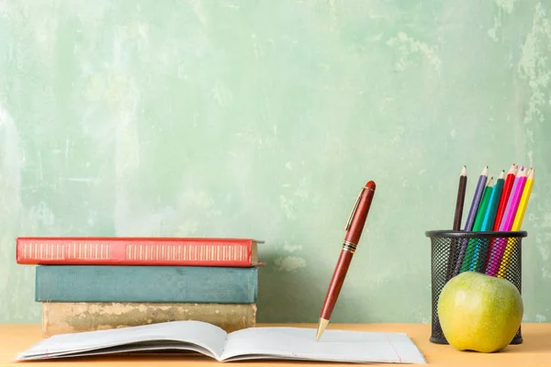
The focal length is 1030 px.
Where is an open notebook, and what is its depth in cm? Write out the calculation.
Position in the image: (233, 343)
Endpoints: (24, 351), (415, 346)
Apparent size = √((415 - 24)² + (351 - 346)²) = 391 px
Real size ≈ 31.1 cm
Distance from the camera = focal length · real size / apparent size = 1030 · 31.1 / 391 = 81.9 cm
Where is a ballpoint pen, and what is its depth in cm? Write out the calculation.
Position in the image: (345, 254)
Endpoints: (318, 339), (371, 181)
Apparent size = √((371 - 318)² + (339 - 181)²) = 167 px
Real size ≈ 14.1 cm
Distance from the camera = focal length · real size / apparent size = 1030 · 14.1 / 167 = 87.0 cm
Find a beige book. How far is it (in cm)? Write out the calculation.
Position in the image: (141, 315)
Endpoints: (42, 316), (255, 313)
Apparent size = √((255 - 42)² + (316 - 313)²) = 213 px
Real size ≈ 19.0 cm
Distance from the camera = focal length · real size / apparent size = 1030 · 19.0 / 213 = 91.9 cm
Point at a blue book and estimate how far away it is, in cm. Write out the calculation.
Position in the image: (147, 283)
Endpoints: (37, 283), (257, 285)
Apparent size = √((257 - 37)² + (285 - 283)²) = 220 px
Real size ≈ 19.7 cm
Distance from the camera = focal length · real size / apparent size = 1030 · 19.7 / 220 = 92.2 cm
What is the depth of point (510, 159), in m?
1.038
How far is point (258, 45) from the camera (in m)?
1.047
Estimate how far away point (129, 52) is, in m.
1.045
